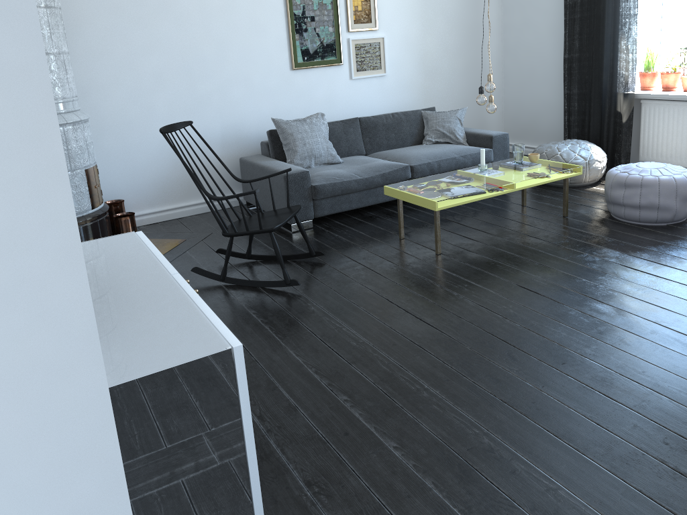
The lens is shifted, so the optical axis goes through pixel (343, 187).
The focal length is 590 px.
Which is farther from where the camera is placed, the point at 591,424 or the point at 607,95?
the point at 607,95

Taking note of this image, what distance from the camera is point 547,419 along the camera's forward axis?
223 centimetres

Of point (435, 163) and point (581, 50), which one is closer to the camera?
point (435, 163)

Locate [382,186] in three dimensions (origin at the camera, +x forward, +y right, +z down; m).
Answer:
(5.04, 0.33, -0.01)

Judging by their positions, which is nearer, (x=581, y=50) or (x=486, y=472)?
(x=486, y=472)

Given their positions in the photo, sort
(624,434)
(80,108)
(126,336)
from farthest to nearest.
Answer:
(126,336)
(80,108)
(624,434)

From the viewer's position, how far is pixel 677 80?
5471 mm

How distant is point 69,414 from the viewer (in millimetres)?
572

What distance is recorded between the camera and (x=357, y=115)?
20.1 ft

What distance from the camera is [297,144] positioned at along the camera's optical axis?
510 centimetres

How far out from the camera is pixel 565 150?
5356 millimetres

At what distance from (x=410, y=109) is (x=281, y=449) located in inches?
187

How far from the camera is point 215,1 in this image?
17.1 feet

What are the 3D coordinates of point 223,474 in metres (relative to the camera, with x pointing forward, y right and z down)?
(1.49, -0.30, 0.72)

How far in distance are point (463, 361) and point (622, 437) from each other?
73 centimetres

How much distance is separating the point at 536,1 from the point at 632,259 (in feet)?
12.2

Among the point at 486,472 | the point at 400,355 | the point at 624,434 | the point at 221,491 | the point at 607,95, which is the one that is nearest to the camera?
the point at 221,491

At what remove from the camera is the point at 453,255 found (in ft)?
13.0

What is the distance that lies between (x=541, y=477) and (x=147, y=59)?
14.2 feet

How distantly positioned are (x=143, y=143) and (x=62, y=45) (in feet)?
3.67

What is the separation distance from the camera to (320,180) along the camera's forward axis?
15.6 ft

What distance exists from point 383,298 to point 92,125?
2976mm

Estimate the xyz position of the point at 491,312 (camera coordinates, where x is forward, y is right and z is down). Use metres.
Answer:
(3.10, 0.78, 0.66)
